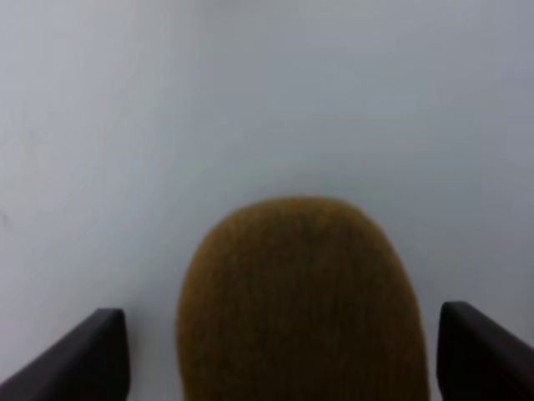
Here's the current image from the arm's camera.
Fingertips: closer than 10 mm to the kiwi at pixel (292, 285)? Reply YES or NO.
NO
